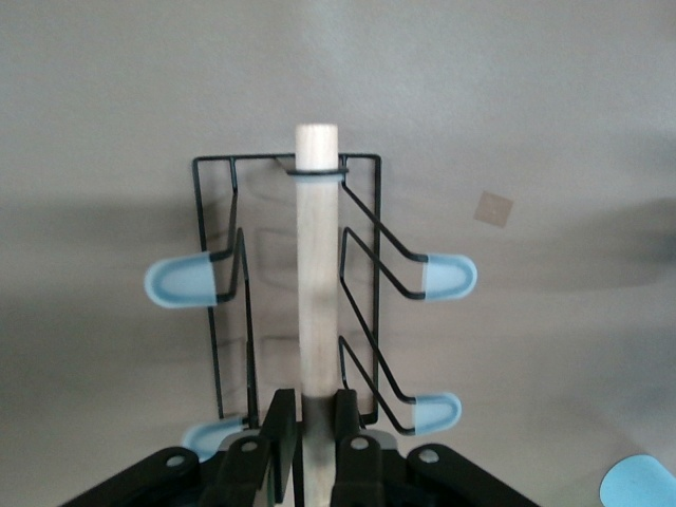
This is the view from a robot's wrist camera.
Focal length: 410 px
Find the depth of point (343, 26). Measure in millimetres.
I'd estimate 280mm.
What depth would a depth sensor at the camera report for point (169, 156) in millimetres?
Roughly 283mm from the viewpoint.
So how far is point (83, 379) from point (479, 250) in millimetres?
Straight line: 332mm.
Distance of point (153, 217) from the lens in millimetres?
Somewhere near 292mm.
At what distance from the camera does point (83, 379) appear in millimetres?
About 315mm.
